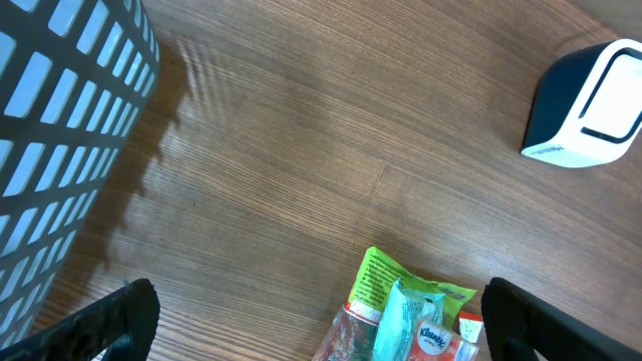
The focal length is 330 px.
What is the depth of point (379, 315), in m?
0.330
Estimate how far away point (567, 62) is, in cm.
34.8
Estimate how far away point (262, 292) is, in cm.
33.6
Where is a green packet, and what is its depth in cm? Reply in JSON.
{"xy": [382, 271], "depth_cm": 33.7}
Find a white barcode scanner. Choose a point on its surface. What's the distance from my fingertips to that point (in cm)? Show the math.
Where the fingertips would meet: pixel (318, 296), depth ≈ 9.5 cm
White barcode scanner: pixel (585, 120), depth ≈ 32.7 cm
Ahead = object depth − fingertip depth = 32.7 − 9.5 = 23.2 cm
Right of the fingertips ≈ 26.8 cm
Down from the fingertips ≈ -9.5 cm
Straight-line distance = √(ahead² + right² + down²) = √(23.2² + 26.8² + (-9.5)²) = 36.7 cm
